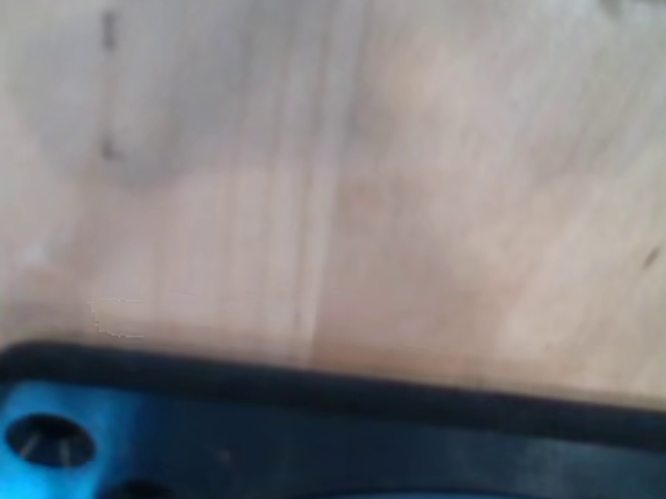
Pixel [142, 166] sits 0.114 m from the camera.
For pixel [198, 345] versus pixel [271, 9], closer to the camera is pixel [271, 9].
Looking through the camera, pixel [383, 124] is about 0.110 m away.
Measured from the camera, the farther of pixel [471, 494] and pixel [390, 194] is pixel [471, 494].
Pixel [33, 160] appears at a camera distance of 0.114 m.
